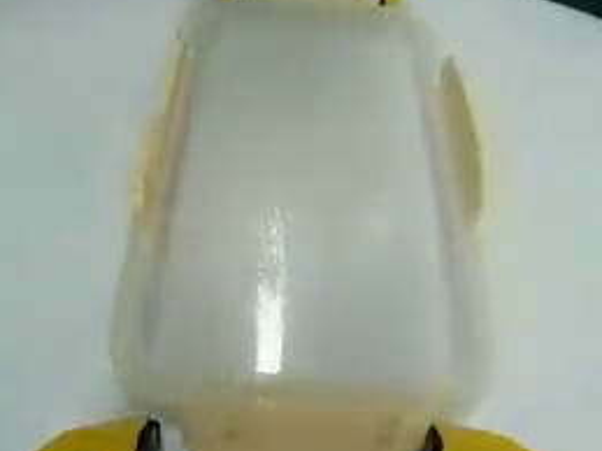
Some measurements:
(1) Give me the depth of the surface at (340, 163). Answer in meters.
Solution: It's 0.171 meters away.
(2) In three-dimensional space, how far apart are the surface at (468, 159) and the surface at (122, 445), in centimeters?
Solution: roughly 15.0 centimeters
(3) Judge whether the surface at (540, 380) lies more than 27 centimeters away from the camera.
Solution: No.
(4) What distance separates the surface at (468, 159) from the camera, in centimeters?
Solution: About 17.7 centimeters from the camera.
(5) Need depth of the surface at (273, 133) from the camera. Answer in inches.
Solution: I'd say 6.9 inches.
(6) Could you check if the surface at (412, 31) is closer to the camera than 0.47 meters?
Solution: Yes.
